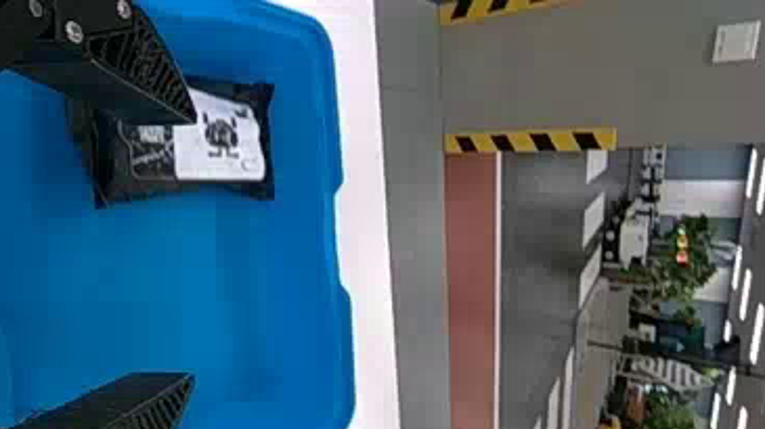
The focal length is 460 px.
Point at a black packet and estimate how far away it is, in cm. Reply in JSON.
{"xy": [149, 162], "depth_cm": 26.1}
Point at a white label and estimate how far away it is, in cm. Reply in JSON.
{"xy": [219, 149], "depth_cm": 28.9}
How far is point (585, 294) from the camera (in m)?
6.893
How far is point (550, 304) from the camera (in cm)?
487.2
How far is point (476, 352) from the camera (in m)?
3.160
